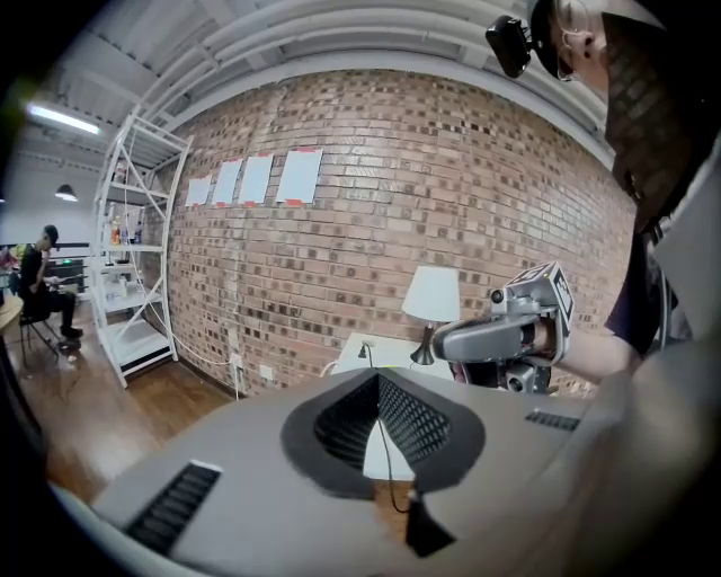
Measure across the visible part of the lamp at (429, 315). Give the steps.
Actual size ~ 15.4 cm
Endpoints: (412, 315), (459, 315)
Size in the image = 459 - 412 = 47 px
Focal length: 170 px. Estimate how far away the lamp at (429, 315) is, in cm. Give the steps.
Distance from the camera = focal length * actual size / size in the image = 170 * 15.4 / 47 = 55.7 cm
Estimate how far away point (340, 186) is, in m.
0.73
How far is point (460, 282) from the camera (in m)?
0.74
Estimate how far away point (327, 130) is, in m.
0.70
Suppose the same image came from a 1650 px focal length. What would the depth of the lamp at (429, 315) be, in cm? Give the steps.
Distance from the camera = focal length * actual size / size in the image = 1650 * 15.4 / 47 = 540.6 cm
